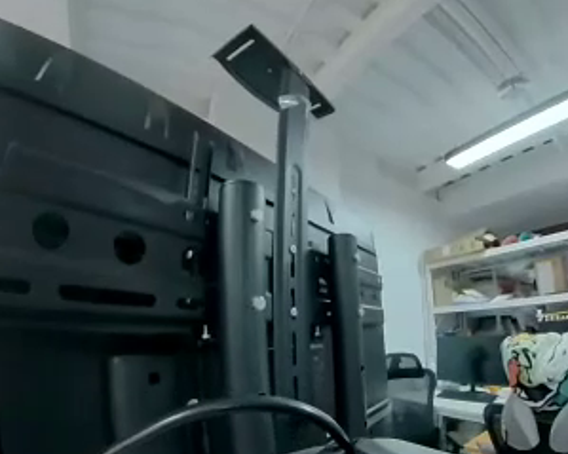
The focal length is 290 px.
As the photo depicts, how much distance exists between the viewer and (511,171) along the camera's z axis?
2.520m

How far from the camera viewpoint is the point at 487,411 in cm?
69.6

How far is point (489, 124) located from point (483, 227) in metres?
1.595

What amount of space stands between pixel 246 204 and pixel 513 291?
3.178 meters

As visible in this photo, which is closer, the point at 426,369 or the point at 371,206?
the point at 426,369

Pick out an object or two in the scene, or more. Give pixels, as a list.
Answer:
- thin black cable [168, 420]

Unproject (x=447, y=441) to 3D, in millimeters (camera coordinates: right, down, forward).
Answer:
(1141, 1545, 1473)

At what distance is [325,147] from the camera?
2289mm

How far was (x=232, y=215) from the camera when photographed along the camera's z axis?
30.9 cm

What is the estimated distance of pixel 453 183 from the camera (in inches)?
126.44

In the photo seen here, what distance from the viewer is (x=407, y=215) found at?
2.796 metres

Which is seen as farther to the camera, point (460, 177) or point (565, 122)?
point (460, 177)

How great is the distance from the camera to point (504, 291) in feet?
7.848

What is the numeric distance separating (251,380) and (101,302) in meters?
0.151

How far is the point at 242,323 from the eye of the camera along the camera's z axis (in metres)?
0.273

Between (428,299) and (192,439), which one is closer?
(192,439)

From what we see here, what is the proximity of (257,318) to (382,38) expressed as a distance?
65.93 inches

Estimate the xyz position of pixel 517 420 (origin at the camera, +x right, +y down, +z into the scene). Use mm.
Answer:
(592, 486, 469)
